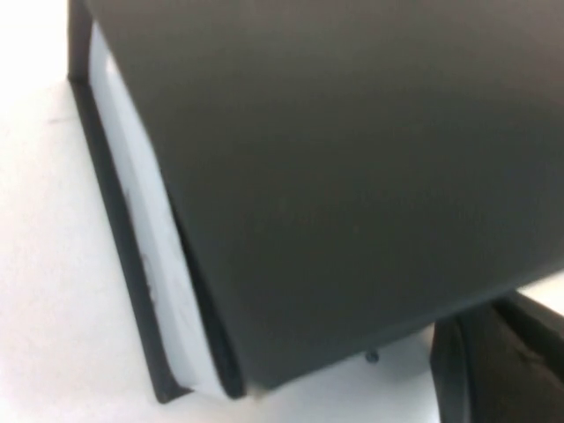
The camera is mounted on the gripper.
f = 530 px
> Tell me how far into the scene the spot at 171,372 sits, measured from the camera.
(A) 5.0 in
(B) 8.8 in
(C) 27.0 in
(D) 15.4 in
A
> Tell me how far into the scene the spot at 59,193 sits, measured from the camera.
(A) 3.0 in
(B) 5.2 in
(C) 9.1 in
B
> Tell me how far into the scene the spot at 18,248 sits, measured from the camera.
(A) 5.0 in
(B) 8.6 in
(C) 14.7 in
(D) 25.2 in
A
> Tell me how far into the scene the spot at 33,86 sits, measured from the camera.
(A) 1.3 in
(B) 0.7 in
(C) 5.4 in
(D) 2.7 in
C
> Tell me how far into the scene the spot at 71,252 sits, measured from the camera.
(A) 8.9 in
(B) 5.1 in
B
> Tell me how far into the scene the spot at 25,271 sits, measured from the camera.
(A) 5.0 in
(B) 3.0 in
A
